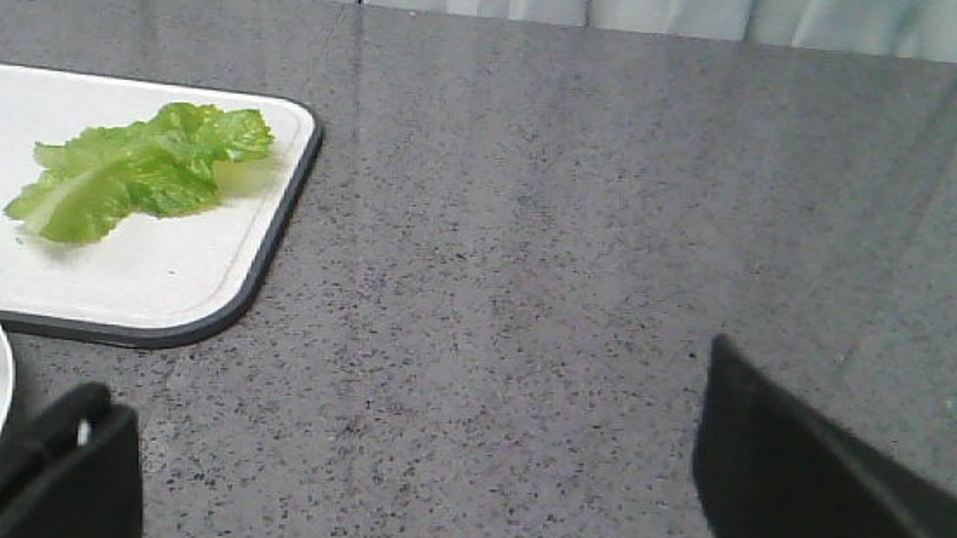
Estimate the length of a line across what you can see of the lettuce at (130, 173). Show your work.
Physical span ≈ 14.8 cm
Endpoints: (4, 211), (270, 132)
Span in pixels = √((270 − 4)² + (211 − 132)²) = 277 px
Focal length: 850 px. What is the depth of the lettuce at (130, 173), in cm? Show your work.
Depth = focal length × physical span ÷ span in pixels = 850 × 14.8 ÷ 277 = 45.4 cm
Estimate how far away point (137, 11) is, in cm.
72.0
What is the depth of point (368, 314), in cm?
41.7
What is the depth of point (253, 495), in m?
0.33
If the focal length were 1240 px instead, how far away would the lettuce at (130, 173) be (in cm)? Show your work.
Depth = focal length × physical span ÷ span in pixels = 1240 × 14.8 ÷ 277 = 66.3 cm
